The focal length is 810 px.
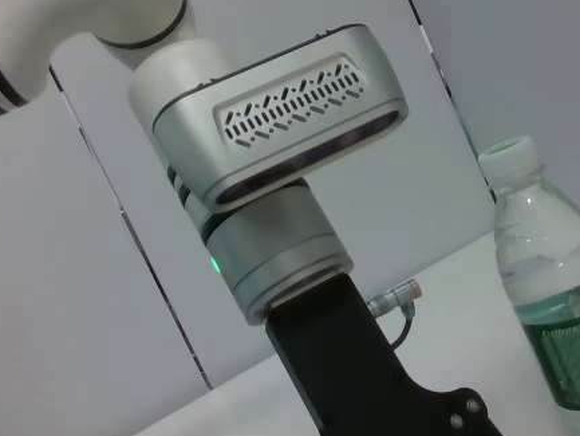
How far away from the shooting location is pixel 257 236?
372mm

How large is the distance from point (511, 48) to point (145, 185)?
0.407 meters

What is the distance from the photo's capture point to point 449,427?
35.5cm

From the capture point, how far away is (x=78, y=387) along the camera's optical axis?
0.859 metres

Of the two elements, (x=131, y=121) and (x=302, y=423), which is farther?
(x=131, y=121)

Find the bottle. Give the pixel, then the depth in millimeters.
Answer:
(577,328), 430 millimeters

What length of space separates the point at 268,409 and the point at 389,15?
0.474m

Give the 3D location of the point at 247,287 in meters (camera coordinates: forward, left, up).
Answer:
(0.374, 0.020, -0.032)

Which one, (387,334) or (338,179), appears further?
(338,179)

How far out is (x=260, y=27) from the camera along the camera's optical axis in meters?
0.898

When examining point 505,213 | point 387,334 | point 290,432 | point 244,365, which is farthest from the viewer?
point 244,365

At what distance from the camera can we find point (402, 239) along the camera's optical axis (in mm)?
950

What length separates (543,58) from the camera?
2.544 ft

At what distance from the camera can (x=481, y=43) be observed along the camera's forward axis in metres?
0.859

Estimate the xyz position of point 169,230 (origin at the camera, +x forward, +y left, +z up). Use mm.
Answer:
(877, 129, -13)

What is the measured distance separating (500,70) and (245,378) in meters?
0.422

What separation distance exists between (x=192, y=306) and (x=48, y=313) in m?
0.145

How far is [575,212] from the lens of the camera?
0.438m
